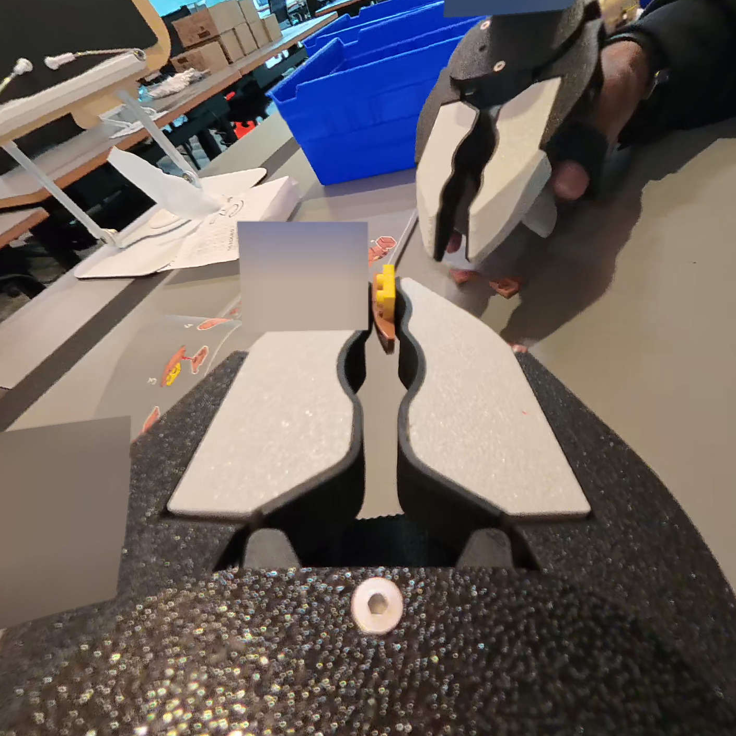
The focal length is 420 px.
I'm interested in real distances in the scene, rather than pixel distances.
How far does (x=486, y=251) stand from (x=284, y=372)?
0.134 metres

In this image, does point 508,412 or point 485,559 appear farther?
point 508,412

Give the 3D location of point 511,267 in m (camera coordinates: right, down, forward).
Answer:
(0.092, -0.065, 0.259)

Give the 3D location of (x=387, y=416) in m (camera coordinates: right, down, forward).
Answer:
(0.011, 0.023, 0.218)

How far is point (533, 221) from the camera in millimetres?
200

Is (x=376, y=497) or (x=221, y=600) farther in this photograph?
(x=376, y=497)

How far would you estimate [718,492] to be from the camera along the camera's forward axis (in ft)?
0.491

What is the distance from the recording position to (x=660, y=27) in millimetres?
242

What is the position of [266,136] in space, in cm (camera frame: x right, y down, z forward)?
(-16.5, -38.2, 65.7)

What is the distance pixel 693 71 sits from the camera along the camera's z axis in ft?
0.818

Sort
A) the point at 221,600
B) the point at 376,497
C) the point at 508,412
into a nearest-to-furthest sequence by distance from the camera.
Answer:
1. the point at 221,600
2. the point at 508,412
3. the point at 376,497

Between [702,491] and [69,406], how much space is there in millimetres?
373

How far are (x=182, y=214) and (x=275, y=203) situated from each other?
5.14 inches

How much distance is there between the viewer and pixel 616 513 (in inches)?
2.54

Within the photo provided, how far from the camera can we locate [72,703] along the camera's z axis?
47 mm

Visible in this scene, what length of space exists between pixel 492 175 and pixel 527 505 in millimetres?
163

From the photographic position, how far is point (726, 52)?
246mm

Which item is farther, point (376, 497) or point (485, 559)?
point (376, 497)

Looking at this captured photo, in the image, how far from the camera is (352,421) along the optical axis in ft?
0.260

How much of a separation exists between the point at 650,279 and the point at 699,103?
16.8cm

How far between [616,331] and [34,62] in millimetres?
582

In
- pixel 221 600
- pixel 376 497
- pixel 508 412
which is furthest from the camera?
pixel 376 497

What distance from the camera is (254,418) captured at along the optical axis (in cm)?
8.0
